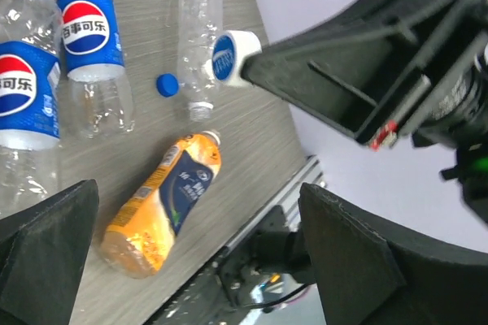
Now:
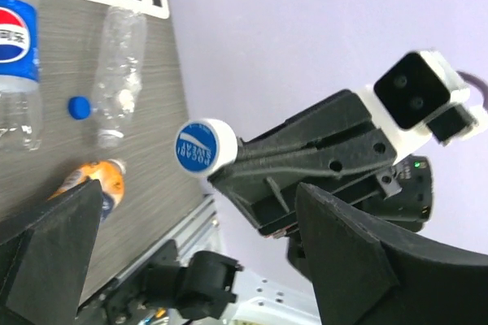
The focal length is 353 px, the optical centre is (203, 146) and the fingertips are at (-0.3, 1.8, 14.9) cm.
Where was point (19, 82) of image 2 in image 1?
[107, 69]
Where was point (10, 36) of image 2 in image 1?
[91, 27]
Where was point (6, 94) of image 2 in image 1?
[97, 82]
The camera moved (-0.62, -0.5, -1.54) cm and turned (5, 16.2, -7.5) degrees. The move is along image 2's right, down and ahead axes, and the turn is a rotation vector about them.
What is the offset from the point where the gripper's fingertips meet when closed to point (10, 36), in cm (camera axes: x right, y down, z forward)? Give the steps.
Match in image 1: (91, 27)
Lens distortion: small, but there's too little parallax to triangulate reliably
Depth: about 31.8 cm
Right of the camera: about -17.6 cm
Down from the camera: about -10.0 cm
Offset = (right, down, depth) - fingertips = (-17.6, -10.0, 31.8) - (-0.3, 1.8, 14.9) = (-17.3, -11.8, 16.9) cm
Between the fingers? no
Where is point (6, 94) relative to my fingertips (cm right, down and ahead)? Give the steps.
Match in image 1: (97, 82)
Lens distortion: small, but there's too little parallax to triangulate reliably
Depth: about 31.7 cm
Right of the camera: about -17.9 cm
Down from the camera: about -4.7 cm
Offset = (right, down, depth) - fingertips = (-17.9, -4.7, 31.7) - (-0.3, 1.8, 14.9) = (-17.6, -6.5, 16.8) cm
Between the fingers? no
